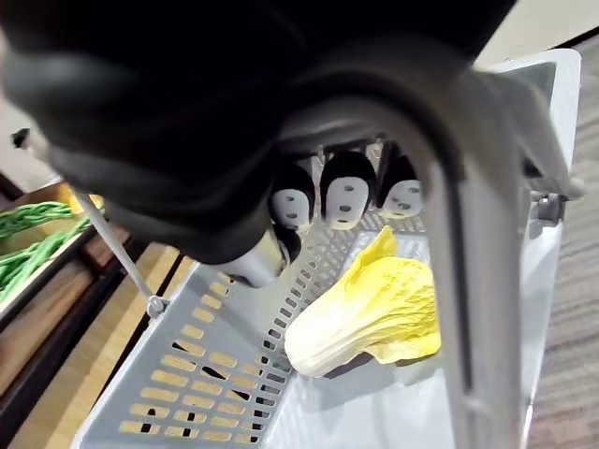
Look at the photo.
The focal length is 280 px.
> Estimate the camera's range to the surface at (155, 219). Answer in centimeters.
7 cm.
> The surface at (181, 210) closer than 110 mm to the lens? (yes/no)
Yes.
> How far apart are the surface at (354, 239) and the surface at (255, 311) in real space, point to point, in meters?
0.18 m.
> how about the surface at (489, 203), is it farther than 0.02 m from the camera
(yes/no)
Yes.
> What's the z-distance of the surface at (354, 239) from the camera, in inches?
16 in.
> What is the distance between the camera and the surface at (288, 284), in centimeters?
33 cm.
